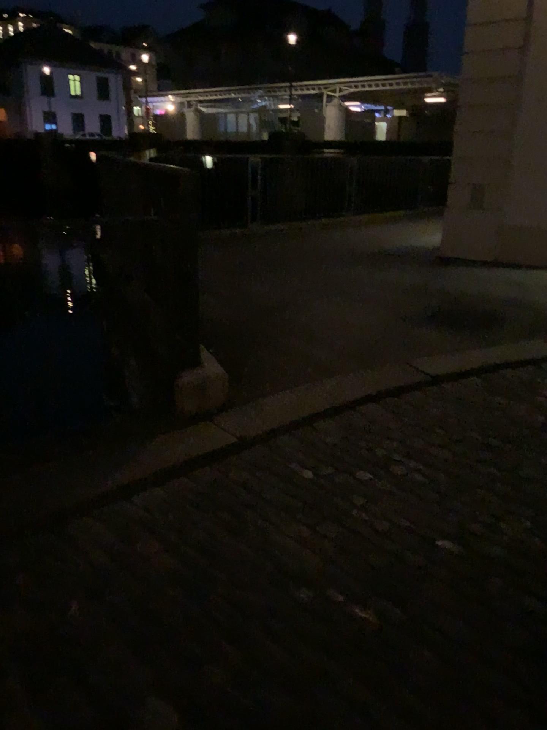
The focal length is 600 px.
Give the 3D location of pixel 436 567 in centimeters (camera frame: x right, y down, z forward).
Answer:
(55, 71, 202)

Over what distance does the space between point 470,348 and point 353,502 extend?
2130mm

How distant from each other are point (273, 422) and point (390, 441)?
606 mm

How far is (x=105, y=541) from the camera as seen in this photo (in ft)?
7.19

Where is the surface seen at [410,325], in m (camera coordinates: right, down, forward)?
(1.06, -0.24, 4.63)

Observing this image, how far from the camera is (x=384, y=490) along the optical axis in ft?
8.25

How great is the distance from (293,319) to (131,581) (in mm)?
2987

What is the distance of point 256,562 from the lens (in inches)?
81.2

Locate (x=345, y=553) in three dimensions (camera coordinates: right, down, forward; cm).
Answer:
(25, 69, 211)

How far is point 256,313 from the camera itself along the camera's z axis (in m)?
4.84

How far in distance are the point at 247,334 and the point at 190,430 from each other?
4.90 ft

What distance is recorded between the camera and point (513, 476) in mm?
2582

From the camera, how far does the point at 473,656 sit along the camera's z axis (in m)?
1.65

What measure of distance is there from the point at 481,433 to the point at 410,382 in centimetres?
70

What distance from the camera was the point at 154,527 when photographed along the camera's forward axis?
7.48ft

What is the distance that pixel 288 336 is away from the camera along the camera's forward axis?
14.2 feet

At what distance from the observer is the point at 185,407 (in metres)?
3.16
